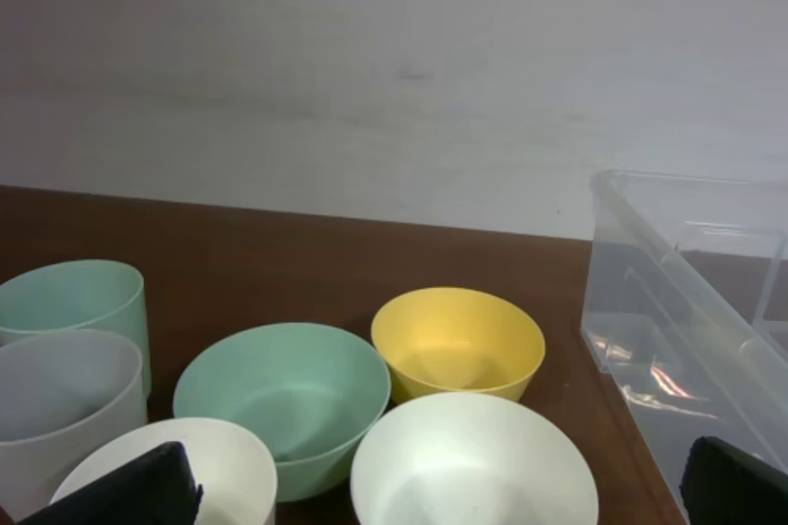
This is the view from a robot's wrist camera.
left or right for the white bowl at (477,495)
Right for the white bowl at (477,495).
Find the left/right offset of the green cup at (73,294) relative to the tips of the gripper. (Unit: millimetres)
Maybe 226 millimetres left.
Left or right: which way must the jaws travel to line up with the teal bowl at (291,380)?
I'm going with left.
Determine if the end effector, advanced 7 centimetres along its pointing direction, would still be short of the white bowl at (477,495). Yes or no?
Yes.
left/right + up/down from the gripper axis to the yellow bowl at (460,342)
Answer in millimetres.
Shift 12 millimetres right and 148 millimetres down.
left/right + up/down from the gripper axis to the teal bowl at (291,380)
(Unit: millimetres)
You'd move 104 millimetres left and 138 millimetres down.
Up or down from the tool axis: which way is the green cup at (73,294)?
It's down in the gripper's frame.
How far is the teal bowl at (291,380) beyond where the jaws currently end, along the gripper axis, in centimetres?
I'd say 21.3 centimetres.
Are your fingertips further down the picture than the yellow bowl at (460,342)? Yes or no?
Yes.
